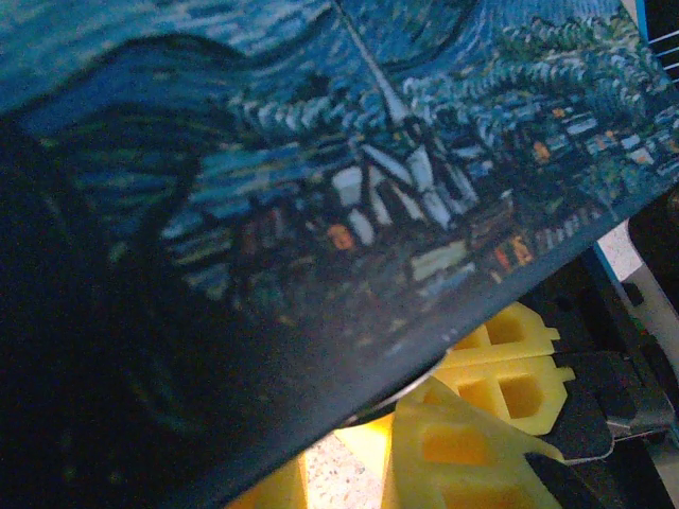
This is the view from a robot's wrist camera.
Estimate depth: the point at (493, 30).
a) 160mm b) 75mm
b)

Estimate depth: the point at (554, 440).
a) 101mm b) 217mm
a)

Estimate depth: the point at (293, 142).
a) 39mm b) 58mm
b)

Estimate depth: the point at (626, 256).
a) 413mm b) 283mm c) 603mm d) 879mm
a)

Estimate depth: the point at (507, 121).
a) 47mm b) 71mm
b)

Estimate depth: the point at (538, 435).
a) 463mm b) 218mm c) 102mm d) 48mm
c)

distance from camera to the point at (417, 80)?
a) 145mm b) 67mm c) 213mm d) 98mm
b)

